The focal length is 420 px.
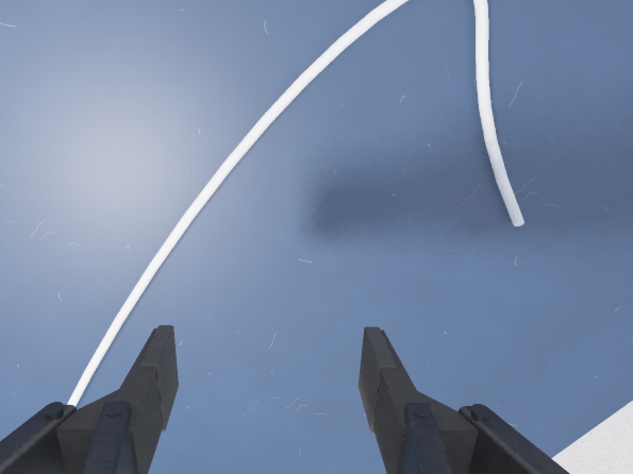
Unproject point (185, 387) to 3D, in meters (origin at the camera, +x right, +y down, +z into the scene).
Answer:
(-0.093, 0.106, 0.287)

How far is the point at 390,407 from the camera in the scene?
0.379 ft

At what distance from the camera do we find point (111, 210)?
23.8cm

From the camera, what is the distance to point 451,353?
0.983 feet

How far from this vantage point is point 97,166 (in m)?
0.228

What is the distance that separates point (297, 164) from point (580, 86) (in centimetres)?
16.0

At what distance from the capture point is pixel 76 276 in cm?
25.0

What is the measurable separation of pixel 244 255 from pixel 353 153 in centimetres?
9.0

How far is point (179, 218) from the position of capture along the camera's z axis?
9.63 inches

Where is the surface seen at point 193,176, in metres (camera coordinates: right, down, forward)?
(-0.072, -0.035, 0.237)

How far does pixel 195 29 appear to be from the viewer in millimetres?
211

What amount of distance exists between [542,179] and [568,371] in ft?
0.479

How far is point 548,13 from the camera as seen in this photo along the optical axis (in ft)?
0.753

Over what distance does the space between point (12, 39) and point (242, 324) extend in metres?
0.207

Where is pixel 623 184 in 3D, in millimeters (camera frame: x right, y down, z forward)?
(180, -31, 268)

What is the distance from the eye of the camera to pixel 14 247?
239 mm

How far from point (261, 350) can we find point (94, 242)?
5.06 inches
